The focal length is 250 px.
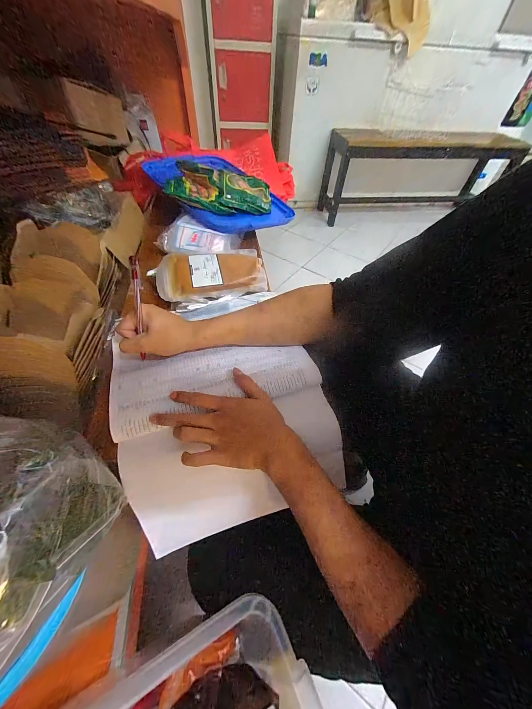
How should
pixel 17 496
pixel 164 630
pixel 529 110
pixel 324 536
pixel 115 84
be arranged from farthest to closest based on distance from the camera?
pixel 529 110 > pixel 115 84 > pixel 164 630 > pixel 324 536 > pixel 17 496

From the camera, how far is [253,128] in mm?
1680

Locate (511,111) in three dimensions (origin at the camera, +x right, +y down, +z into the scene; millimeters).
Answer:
(1586, -1575, 1613)

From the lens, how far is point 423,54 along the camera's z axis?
1.353 metres

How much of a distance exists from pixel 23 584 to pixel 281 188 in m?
1.171

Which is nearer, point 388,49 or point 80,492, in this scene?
point 80,492

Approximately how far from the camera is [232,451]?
296mm

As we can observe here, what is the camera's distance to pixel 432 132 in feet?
5.052

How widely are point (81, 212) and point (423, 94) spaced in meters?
1.969

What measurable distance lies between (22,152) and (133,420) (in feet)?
1.598

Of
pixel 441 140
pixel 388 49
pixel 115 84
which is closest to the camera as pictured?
pixel 115 84

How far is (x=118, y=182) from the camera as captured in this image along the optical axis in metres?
0.732

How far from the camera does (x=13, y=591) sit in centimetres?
19.1

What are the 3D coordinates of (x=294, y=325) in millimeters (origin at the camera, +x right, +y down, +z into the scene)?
(44, -45, 389)

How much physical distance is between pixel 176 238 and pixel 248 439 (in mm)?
495

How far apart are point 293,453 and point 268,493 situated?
0.137 metres

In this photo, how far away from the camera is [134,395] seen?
347 millimetres

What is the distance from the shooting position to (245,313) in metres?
0.384

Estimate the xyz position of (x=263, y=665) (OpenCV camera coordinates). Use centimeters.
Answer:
(-0.4, 41.9, 33.6)

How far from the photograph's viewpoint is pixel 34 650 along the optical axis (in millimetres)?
216

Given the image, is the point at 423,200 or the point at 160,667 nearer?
the point at 160,667

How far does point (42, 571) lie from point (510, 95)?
282.4cm

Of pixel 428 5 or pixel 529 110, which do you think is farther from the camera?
pixel 529 110
